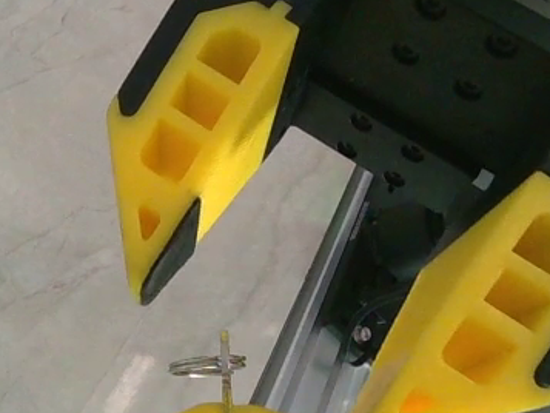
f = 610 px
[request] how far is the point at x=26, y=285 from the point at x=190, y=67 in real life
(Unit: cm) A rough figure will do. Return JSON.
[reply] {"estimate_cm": 23}
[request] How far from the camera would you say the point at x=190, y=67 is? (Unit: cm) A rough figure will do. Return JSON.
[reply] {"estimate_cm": 12}
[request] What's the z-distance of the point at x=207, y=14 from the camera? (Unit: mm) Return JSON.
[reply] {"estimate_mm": 125}
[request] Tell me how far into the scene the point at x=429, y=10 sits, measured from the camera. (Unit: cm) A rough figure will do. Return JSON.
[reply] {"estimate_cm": 13}
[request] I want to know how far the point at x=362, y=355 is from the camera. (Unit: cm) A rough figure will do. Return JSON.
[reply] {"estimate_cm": 46}
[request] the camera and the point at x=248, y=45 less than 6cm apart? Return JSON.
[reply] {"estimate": false}
